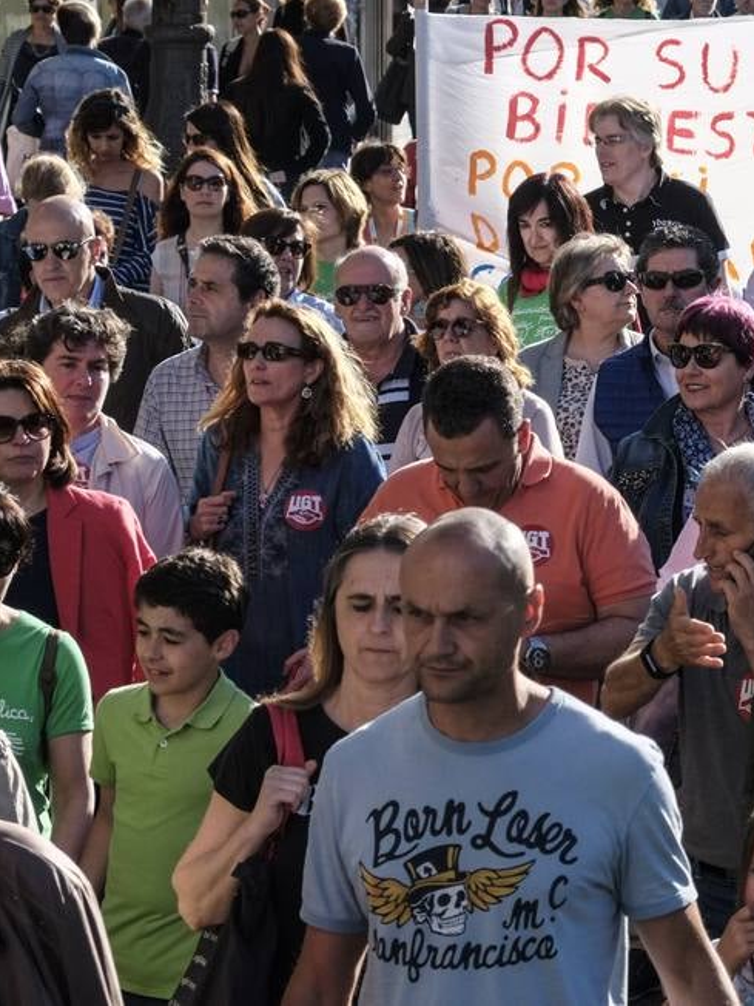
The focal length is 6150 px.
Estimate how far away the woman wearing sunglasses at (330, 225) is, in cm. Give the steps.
Opposite edges: (299, 180), (328, 298)
Actual span ~ 36.2 cm
Apparent span = sqrt((328 - 299)**2 + (298 - 180)**2) = 122 px
Depth = focal length * actual span / apparent span = 6150 * 36.2 / 122 = 1824.8 cm
